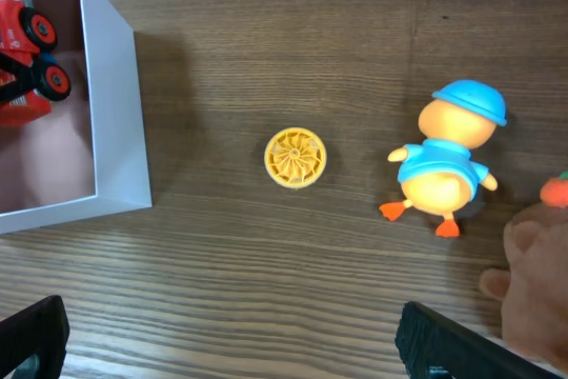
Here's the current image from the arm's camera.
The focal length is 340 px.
Slicing the image top to bottom at a point between the blue hat and the yellow disc, would the yellow disc be in the left or right half?
left
If the gripper sweeps from the far right of the camera view to the far left, does it pass the blue hat after or before passing its current position?
before
Which side of the brown plush, right or left from the camera's view, can a gripper come in from sideways with no risk of bumping the yellow disc?
right
If I tell a helper to swap the duck with the brown plush, in which direction would they carry the brown plush across the image, left or right?
left
